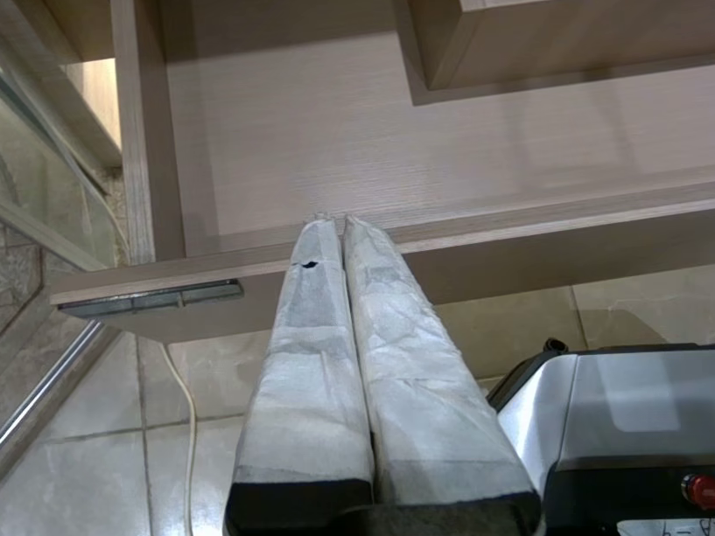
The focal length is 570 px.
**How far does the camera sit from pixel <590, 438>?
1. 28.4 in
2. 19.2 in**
2. 19.2 in

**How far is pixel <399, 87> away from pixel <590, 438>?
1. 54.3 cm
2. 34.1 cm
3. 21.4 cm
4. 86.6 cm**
2. 34.1 cm

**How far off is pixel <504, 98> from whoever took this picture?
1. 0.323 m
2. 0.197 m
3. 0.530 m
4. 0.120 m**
3. 0.530 m

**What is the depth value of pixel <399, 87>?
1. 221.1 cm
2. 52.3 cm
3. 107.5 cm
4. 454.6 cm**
2. 52.3 cm

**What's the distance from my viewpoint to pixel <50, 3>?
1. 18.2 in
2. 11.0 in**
1. 18.2 in

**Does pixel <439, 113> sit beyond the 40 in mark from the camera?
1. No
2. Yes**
1. No

